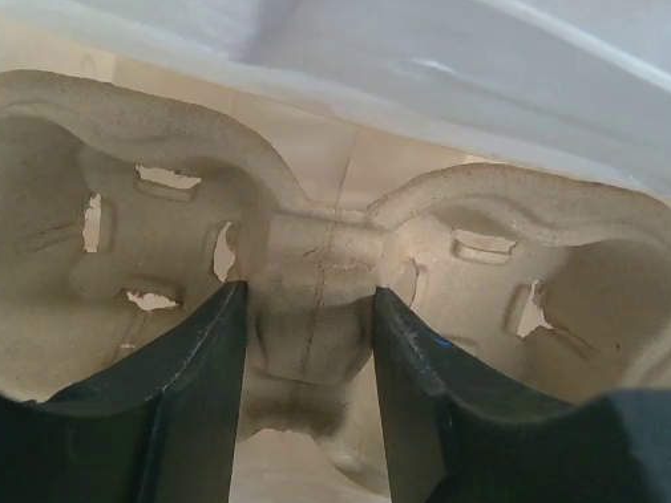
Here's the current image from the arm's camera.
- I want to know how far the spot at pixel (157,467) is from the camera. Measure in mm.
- It's roughly 61mm from the lens.
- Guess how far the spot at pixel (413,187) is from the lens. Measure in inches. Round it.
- Roughly 5in from the viewpoint.
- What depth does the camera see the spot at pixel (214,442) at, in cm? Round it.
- It's about 10cm away.
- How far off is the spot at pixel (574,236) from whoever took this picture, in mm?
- About 134mm from the camera.
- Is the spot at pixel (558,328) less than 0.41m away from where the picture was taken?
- yes
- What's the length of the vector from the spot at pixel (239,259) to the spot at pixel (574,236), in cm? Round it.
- Estimated: 9cm.
